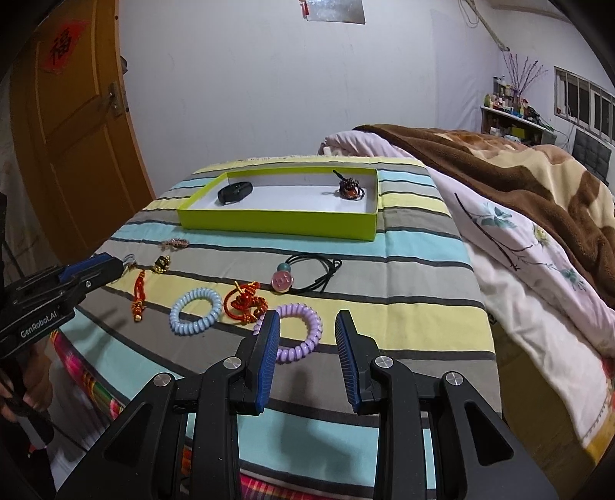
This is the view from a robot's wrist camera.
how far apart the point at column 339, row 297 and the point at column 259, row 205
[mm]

They're about 209 millimeters apart.

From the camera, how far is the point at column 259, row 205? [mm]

347 millimeters, roughly.

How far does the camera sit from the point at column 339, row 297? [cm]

20.1 centimeters, roughly.

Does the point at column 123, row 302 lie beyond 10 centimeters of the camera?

yes

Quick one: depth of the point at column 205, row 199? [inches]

Its depth is about 14.6 inches.

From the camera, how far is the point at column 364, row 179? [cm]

It's 35.6 centimeters away.

